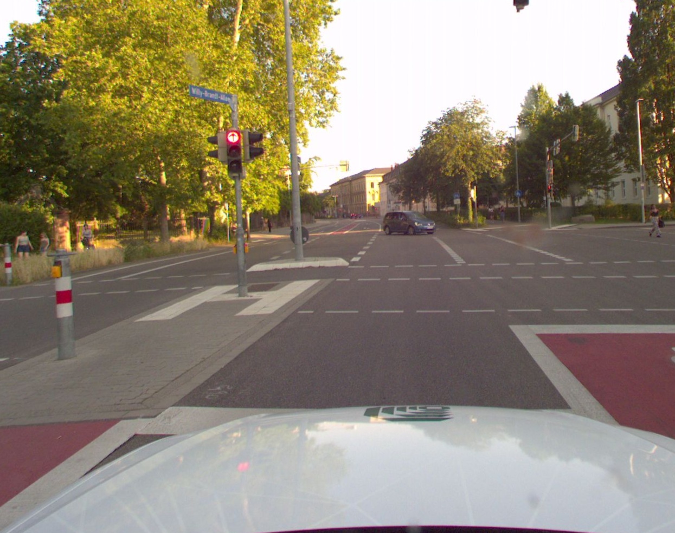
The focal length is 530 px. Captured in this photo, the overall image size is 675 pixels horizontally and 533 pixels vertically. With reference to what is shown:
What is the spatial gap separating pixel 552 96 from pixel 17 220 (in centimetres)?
4636

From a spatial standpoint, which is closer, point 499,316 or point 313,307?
point 499,316

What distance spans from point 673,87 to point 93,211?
55.4 meters

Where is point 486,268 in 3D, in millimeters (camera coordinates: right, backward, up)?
(4022, -13595, -51)

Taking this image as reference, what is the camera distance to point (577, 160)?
41.6m

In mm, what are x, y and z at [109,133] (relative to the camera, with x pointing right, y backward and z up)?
(-10914, -26747, 6511)

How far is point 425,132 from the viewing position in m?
50.6

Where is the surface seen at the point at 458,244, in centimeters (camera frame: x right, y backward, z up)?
(557, -2302, 98)

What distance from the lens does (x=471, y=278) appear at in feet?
38.1

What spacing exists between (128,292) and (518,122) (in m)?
48.9

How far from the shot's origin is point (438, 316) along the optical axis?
7.57m

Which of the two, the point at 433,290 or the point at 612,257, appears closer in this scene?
the point at 433,290

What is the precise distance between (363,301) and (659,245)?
15.3 m

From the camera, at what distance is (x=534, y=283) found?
10.5 m

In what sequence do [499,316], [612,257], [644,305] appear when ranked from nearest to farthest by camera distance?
[499,316] < [644,305] < [612,257]

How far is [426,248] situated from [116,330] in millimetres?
14967

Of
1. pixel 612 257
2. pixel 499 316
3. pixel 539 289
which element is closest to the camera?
pixel 499 316

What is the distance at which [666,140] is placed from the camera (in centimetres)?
3519

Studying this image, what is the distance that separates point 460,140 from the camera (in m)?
39.5

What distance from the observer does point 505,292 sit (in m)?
9.39

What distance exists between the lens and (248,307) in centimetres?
910

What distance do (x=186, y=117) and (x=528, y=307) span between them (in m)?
23.7

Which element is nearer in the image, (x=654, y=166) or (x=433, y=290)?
(x=433, y=290)
